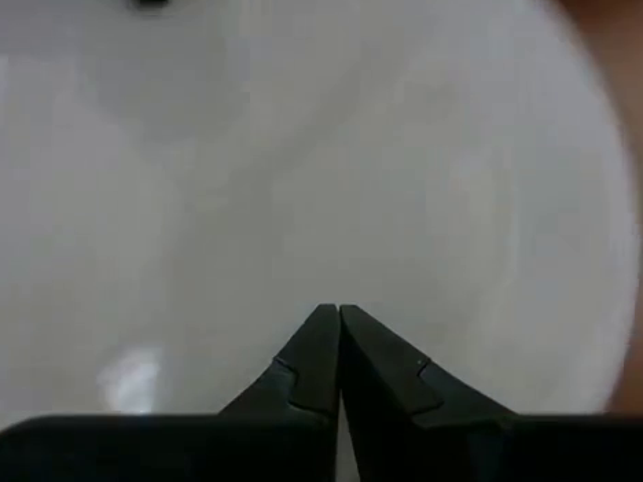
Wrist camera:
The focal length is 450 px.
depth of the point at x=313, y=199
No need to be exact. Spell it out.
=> Fourteen centimetres
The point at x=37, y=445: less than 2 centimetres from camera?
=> No
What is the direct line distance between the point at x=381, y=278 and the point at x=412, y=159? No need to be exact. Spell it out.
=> Four centimetres
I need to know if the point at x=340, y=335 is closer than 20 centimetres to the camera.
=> Yes
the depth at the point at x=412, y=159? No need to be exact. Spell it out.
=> Fourteen centimetres
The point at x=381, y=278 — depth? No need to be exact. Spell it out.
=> Thirteen centimetres
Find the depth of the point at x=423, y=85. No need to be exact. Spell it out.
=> Fifteen centimetres
